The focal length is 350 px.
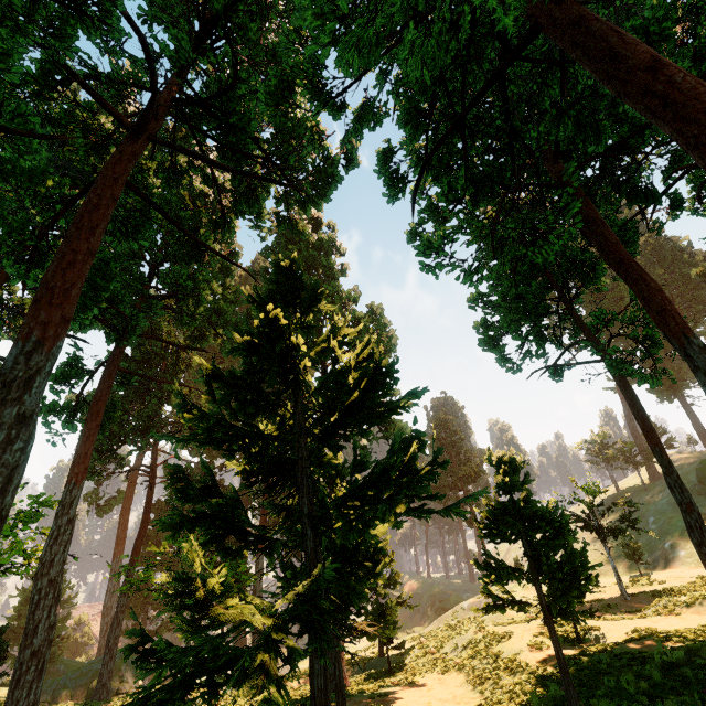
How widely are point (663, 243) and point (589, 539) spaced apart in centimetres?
5208

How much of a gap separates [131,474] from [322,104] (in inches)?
2162

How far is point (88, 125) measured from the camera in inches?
540

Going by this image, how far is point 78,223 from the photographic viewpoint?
838cm

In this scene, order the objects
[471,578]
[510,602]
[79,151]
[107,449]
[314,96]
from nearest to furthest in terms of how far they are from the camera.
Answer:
[314,96]
[510,602]
[79,151]
[107,449]
[471,578]

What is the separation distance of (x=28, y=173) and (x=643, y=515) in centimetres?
6071

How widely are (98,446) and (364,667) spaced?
24959 mm

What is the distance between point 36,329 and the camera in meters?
6.54

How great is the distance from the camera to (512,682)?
39.4ft

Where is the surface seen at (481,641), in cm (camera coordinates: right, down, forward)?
(602, 1352, 1655)

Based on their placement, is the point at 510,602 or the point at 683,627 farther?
the point at 683,627

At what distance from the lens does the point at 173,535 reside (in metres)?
5.84

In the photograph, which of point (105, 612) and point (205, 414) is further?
point (105, 612)

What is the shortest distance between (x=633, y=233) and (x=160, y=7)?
1994 centimetres

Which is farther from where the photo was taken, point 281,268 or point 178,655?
point 281,268

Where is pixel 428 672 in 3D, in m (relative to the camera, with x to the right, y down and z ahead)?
(3.42, 14.48, 16.00)

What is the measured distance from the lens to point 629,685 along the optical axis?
845 centimetres

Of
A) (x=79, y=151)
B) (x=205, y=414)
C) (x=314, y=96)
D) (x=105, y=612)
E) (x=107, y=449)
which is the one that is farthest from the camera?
(x=105, y=612)

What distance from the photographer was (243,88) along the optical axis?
1223 cm

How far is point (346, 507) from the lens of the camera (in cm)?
670

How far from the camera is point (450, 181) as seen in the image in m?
9.72

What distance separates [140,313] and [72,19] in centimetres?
1393

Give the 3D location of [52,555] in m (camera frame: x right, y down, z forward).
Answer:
(-11.74, 7.90, 13.78)
